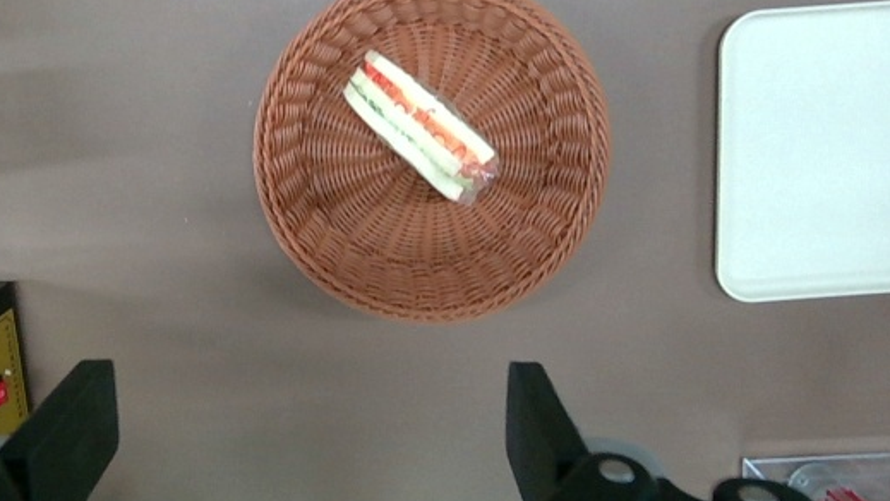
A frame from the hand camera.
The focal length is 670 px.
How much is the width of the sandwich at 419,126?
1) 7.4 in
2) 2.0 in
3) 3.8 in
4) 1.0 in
2)
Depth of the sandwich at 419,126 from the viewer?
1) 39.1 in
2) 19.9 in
2)
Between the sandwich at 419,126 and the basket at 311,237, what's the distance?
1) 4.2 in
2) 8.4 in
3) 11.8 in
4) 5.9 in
4)
